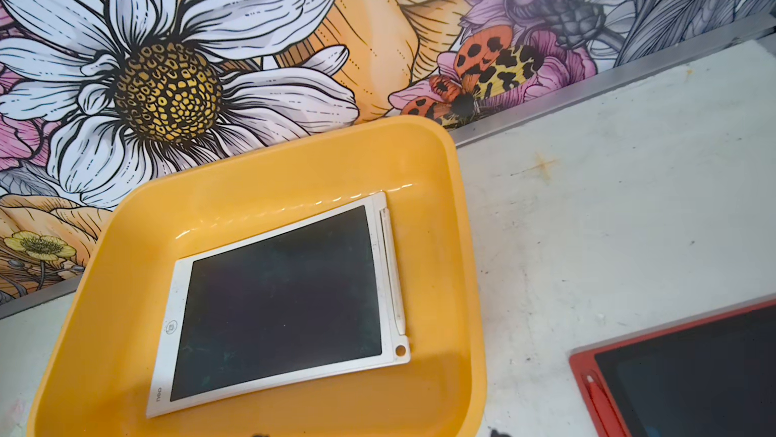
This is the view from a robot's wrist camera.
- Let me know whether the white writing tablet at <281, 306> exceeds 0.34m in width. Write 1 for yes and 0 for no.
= 0
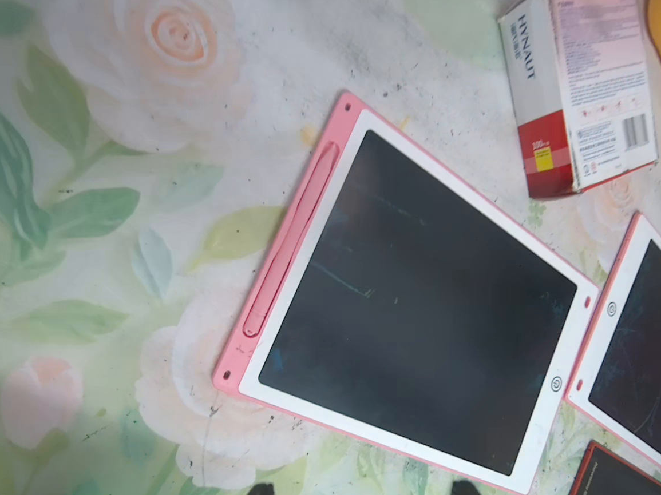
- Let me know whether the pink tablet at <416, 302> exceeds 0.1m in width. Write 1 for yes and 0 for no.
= 1
